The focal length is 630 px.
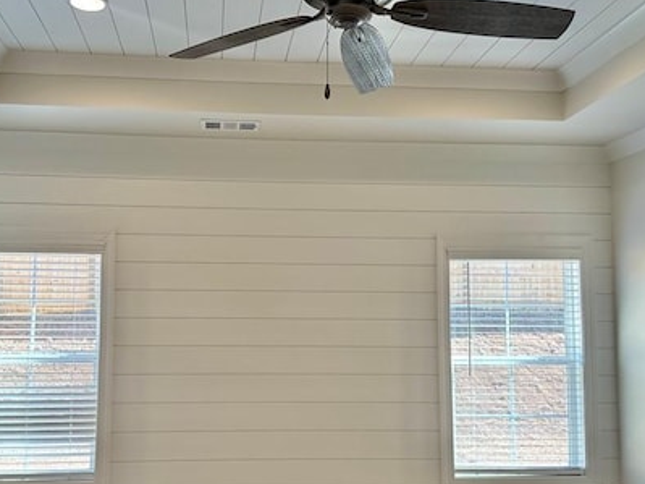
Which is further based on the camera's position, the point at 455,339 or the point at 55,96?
the point at 455,339

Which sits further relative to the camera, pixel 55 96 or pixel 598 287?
pixel 598 287

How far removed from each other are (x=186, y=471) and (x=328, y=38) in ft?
8.71

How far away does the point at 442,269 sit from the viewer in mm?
4196

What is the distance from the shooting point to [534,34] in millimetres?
2124

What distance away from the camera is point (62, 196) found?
12.8 feet

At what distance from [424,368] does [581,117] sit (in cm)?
178

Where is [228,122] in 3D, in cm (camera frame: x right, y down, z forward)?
(-57, -72, 384)

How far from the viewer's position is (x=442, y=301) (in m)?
4.16

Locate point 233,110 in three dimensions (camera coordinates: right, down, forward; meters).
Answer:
(-0.52, -0.75, 3.69)

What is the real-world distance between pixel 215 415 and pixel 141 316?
0.78 meters

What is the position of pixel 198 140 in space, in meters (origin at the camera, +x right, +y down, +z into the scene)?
(-0.81, -0.65, 4.08)

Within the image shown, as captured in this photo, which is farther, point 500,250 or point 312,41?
point 500,250

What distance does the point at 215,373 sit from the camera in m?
3.90

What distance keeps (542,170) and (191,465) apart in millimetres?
3019

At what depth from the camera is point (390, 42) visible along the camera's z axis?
3441 millimetres

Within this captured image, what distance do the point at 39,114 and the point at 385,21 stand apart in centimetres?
203

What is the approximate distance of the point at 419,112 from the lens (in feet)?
12.7

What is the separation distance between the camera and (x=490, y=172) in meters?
4.37

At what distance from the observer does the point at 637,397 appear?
4086 millimetres

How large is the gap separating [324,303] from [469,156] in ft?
4.58
